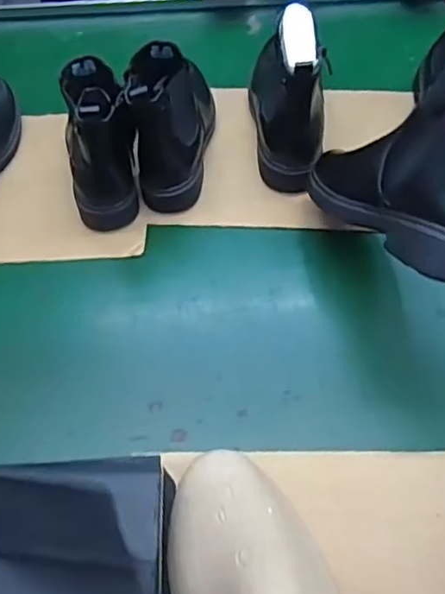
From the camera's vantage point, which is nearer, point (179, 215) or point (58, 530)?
point (58, 530)

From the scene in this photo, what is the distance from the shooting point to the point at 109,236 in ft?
2.205

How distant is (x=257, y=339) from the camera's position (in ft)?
1.918

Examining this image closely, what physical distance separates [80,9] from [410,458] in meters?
0.823

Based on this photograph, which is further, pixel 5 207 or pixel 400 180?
pixel 5 207

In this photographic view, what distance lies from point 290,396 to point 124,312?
0.199 metres

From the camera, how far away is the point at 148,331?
0.610 m

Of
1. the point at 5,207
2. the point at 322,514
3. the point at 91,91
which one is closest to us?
the point at 322,514

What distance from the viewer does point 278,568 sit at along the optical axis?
1.303ft

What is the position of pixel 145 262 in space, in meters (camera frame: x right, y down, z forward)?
(-0.087, -0.041, 0.655)

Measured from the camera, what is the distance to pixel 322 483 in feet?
1.565

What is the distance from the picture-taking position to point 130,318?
2.050 feet

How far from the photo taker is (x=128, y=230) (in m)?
0.674

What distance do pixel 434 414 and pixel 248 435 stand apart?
19.2 cm

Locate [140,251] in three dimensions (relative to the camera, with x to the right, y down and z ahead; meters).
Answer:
(-0.094, -0.053, 0.659)

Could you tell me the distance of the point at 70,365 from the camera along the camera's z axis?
0.604m

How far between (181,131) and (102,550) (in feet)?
1.453

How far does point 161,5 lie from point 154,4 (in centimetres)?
1.2

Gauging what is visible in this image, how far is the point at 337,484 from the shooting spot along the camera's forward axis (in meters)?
0.478

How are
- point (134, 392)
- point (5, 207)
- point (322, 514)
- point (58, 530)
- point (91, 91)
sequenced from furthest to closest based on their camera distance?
point (5, 207)
point (91, 91)
point (134, 392)
point (322, 514)
point (58, 530)

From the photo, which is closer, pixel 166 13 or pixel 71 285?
pixel 71 285

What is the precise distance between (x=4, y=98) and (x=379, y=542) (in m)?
0.655

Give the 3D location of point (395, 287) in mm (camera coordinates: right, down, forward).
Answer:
(183, -11, 615)
